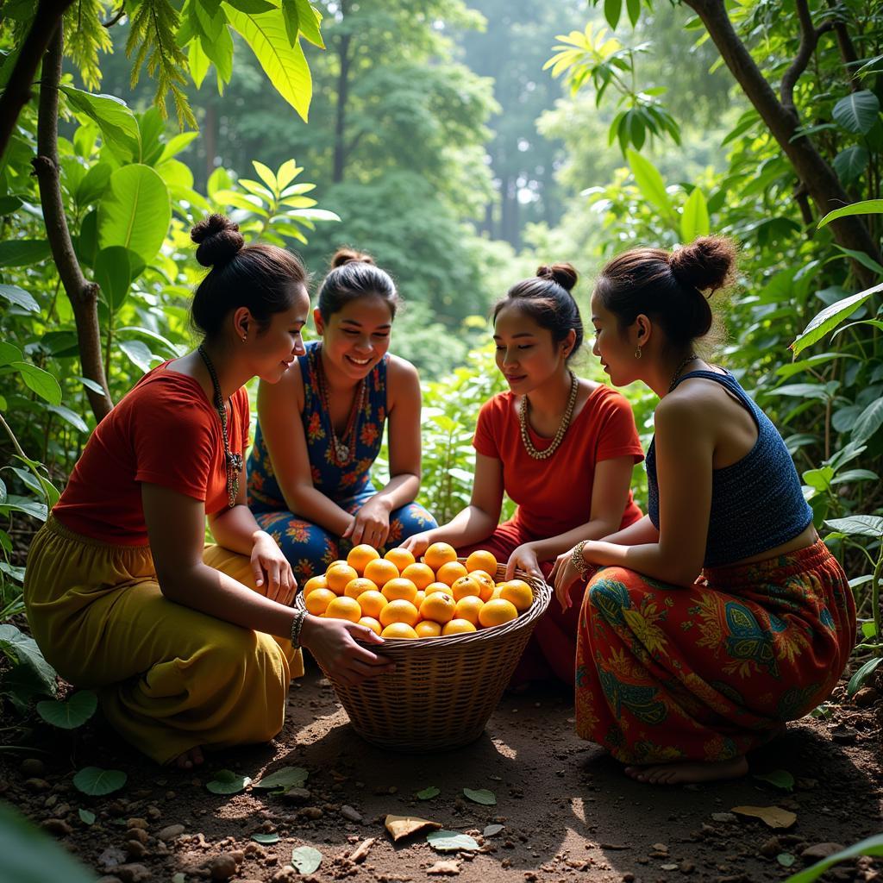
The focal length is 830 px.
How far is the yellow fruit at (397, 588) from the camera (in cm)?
207.0
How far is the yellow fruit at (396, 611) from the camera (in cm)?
199.3
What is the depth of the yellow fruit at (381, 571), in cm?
218.0
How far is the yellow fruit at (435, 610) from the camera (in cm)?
200.0
